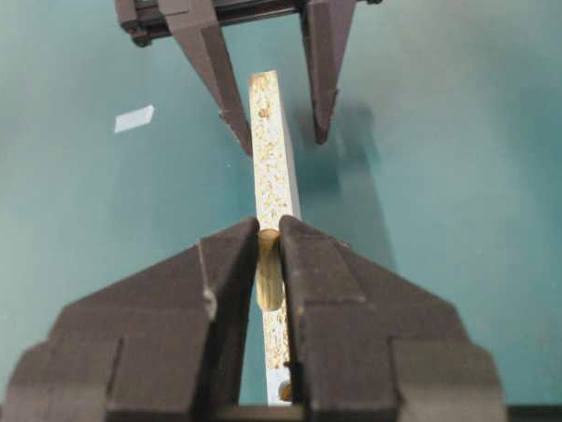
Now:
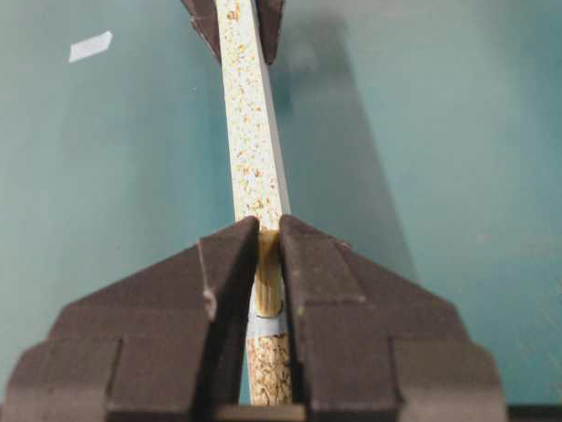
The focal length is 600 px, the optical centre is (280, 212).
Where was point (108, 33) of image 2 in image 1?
[151, 107]
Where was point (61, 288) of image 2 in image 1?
hidden
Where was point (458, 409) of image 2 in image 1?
on the gripper
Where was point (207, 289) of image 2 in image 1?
on the gripper
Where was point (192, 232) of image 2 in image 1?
hidden
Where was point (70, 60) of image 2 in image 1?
[115, 131]
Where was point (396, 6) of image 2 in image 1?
[418, 98]
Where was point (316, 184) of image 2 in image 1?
hidden
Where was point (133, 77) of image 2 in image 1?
[173, 151]
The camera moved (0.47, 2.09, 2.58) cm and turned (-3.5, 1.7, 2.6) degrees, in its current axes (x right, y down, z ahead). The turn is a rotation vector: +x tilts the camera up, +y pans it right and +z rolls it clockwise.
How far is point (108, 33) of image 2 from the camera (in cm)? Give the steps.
In image 1: (151, 107)
Lens distortion: small
With the camera's turn undone = (151, 107) rotated by (3.5, -1.7, -2.6) degrees = (125, 74)
Shift in y = 74 - 33 = 41 px
Pixels from centre = 74 - 212 = -138 px
Depth = (focal length × move down - pixels from centre × move ahead) / shift = (600 × 2.09 - (-138) × 2.58) / 41 = (1254 - (-356.04)) / 41 = 1610.04 / 41 = 39.3 cm
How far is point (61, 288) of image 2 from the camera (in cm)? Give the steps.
In image 1: hidden, so can't triangulate
Estimated depth ≈ 26.2 cm
